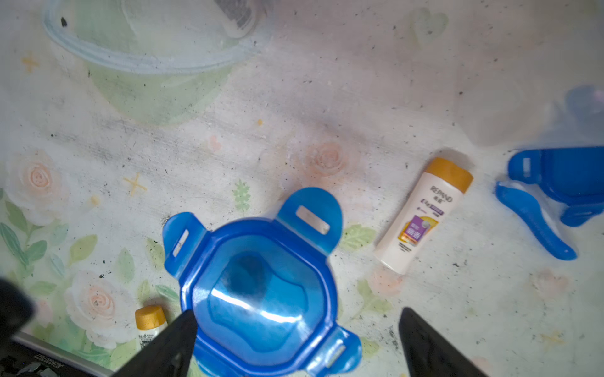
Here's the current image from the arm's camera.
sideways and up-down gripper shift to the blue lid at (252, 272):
left by 2.3 cm, up by 0.6 cm
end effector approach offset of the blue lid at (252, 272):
1.9 cm
